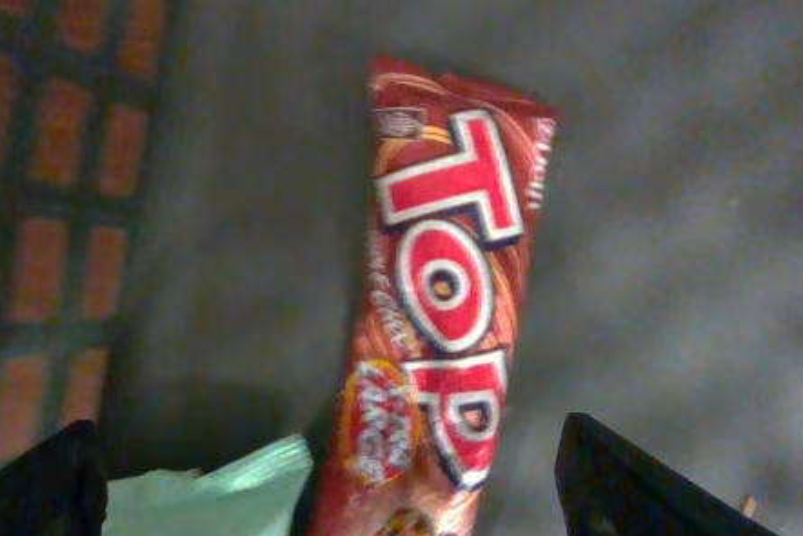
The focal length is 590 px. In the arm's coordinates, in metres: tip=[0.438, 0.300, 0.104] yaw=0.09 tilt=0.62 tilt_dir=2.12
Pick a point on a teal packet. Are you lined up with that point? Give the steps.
Teal packet: pixel (189, 520)
Where the gripper would land if it went straight down: (405, 389)
Error right in the picture ≈ -0.054 m
Error up in the picture ≈ -0.035 m
Picture right, in the arm's axes = (cos(yaw), sin(yaw)) = (cos(0.09), sin(0.09)) = (0.996, 0.090)
Picture up, in the arm's axes = (-sin(yaw), cos(yaw)) = (-0.090, 0.996)
Move = error right × picture right + error up × picture up = -0.054 × (0.996, 0.090) + (-0.035) × (-0.090, 0.996) = (-0.051, -0.040) m
Goal = tip + move = (0.438, 0.300) + (-0.051, -0.040) = (0.387, 0.260) m
Length of the move = √((-0.051)² + (-0.040)²) = 0.065 m
Lined up (within 0.02 m)? 0.065 ≥ 0.02, so no
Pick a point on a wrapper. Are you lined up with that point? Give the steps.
Wrapper: pixel (464, 131)
Where the gripper would land if it went straight down: (405, 389)
Error right in the picture ≈ 0.017 m
Error up in the picture ≈ 0.067 m
Picture right, in the arm's axes = (cos(yaw), sin(yaw)) = (cos(0.09), sin(0.09)) = (0.996, 0.090)
Picture up, in the arm's axes = (-sin(yaw), cos(yaw)) = (-0.090, 0.996)
Move = error right × picture right + error up × picture up = 0.017 × (0.996, 0.090) + 0.067 × (-0.090, 0.996) = (0.011, 0.068) m
Goal = tip + move = (0.438, 0.300) + (0.011, 0.068) = (0.449, 0.368) m
Length of the move = √(0.011² + 0.068²) = 0.069 m
Lined up (within 0.02 m)? 0.069 ≥ 0.02, so no
